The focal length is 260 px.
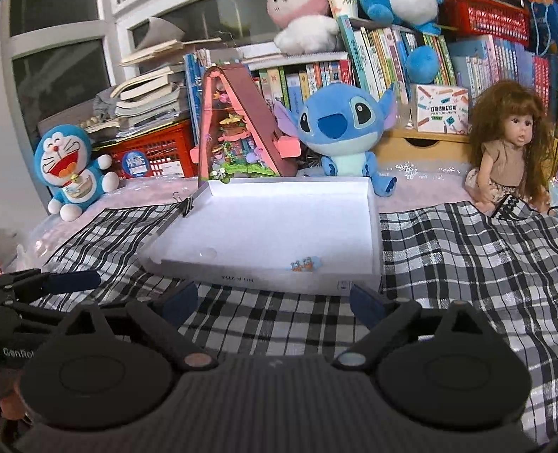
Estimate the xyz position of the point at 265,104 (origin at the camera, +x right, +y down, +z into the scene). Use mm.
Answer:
(-25, -235, 470)

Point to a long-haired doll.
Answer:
(505,147)

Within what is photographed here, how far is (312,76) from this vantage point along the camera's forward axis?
474 millimetres

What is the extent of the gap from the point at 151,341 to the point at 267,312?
206 mm

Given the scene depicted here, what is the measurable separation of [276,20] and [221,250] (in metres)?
0.550

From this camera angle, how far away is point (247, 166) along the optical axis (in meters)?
0.474

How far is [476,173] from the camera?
38.9cm

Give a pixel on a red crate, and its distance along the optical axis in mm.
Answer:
(155, 151), 584 mm

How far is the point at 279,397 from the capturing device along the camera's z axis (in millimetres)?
45

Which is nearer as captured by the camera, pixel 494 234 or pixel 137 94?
pixel 494 234

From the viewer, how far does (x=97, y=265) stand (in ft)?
1.185

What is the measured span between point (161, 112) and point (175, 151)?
10.2 cm

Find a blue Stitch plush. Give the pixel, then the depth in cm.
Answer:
(341, 134), 38.0 cm

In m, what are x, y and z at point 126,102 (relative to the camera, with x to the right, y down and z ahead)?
(-0.370, -0.300, 0.511)

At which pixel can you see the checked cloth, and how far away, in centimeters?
(466, 257), 26.4 centimeters

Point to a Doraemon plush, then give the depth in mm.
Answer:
(72,169), 501 mm

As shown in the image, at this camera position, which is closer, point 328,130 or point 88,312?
point 88,312

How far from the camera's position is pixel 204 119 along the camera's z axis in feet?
1.383

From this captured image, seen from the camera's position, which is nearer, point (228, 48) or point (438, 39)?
point (438, 39)

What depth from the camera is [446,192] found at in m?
0.399

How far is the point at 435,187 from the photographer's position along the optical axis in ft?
1.368

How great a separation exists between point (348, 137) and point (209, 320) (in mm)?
322
